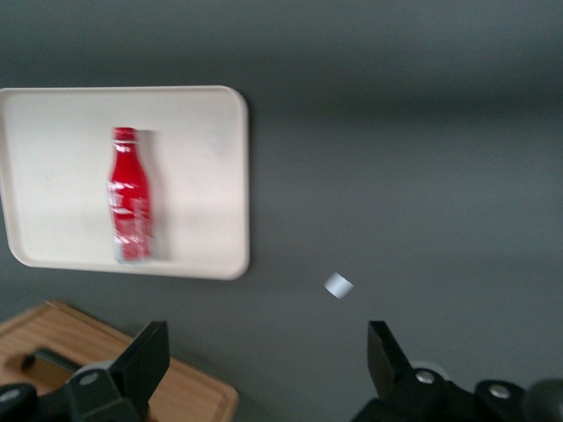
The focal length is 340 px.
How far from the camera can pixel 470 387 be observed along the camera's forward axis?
0.493 meters

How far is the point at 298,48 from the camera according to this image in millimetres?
442

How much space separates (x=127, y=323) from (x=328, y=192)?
14.87 inches

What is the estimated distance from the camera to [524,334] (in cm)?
47.7

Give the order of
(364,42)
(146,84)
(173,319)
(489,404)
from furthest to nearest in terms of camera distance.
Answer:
(173,319) > (146,84) > (364,42) > (489,404)

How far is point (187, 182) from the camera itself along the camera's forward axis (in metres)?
0.487

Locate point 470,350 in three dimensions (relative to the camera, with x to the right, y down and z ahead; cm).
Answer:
(26.8, 20.2, 48.8)

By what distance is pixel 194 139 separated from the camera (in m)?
0.477

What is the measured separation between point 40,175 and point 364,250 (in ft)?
1.633

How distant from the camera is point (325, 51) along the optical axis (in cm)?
43.9

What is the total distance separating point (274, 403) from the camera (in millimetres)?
527

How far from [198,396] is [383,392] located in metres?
0.455

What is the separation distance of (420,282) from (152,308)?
404 millimetres

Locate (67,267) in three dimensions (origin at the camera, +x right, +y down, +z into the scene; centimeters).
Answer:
(-34.4, 8.9, 53.0)

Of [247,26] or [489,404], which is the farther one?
[247,26]

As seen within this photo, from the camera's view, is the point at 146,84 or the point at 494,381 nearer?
the point at 494,381

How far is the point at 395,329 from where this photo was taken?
1.624ft

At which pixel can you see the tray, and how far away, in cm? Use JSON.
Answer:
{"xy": [212, 175], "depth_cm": 48.1}
